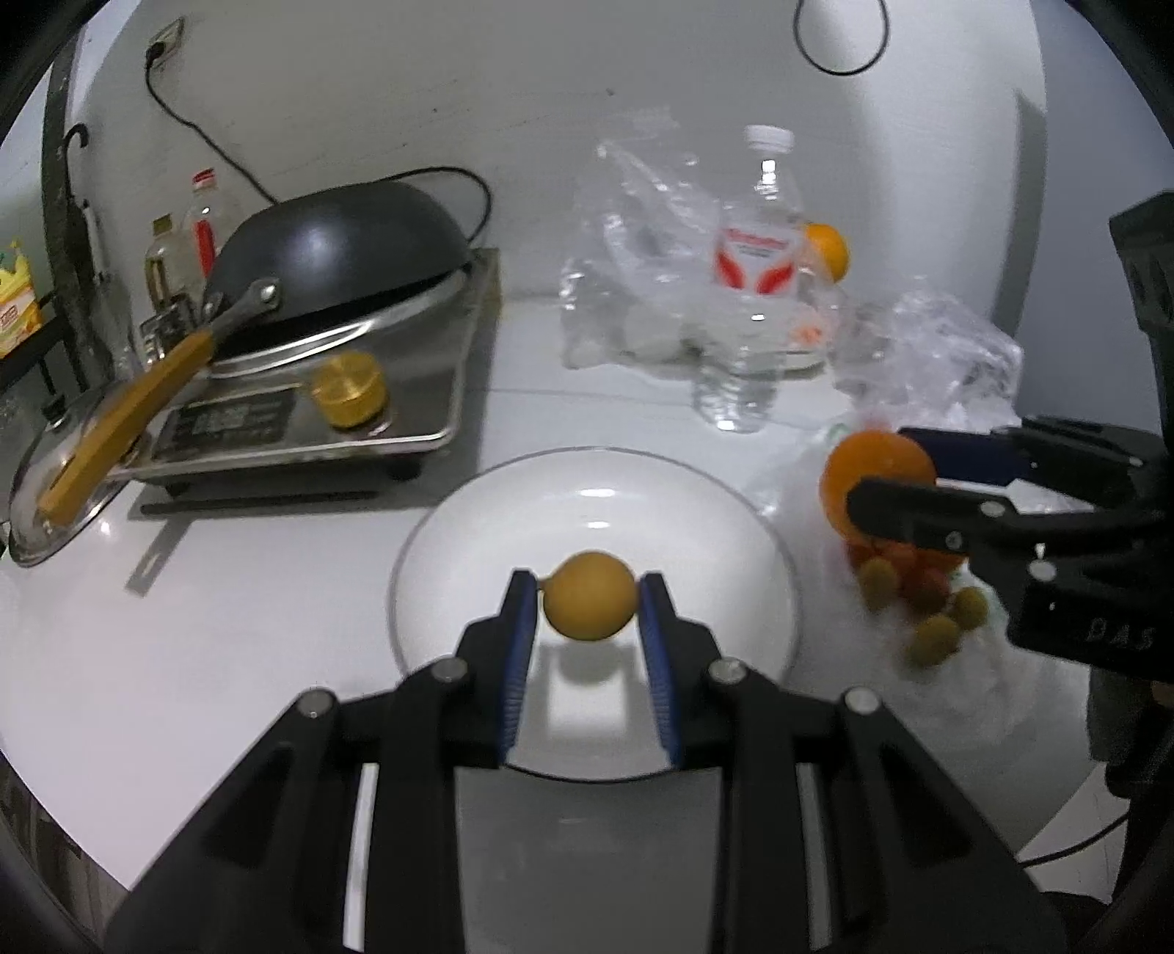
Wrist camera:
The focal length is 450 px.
In this photo, which way should my eyes move to go from the small yellow-brown fruit @ (588, 597) to the orange @ (825, 240), right or left?
(1) right (2) left
1
If I put my fingers on the left side of the orange @ (825, 240), from the camera's view, are they between the orange @ (825, 240) and the small yellow-brown fruit @ (588, 597)?
(1) yes (2) no
1
